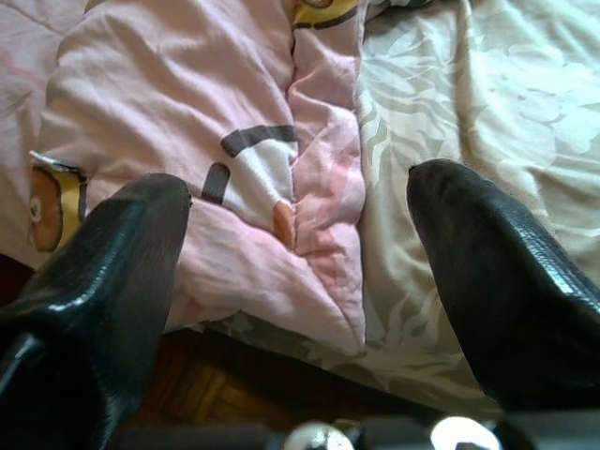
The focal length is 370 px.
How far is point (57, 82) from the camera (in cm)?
20.7
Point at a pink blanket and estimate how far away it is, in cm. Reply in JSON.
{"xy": [223, 94], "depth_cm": 20.7}
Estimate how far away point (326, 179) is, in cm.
21.2
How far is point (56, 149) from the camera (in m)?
0.199
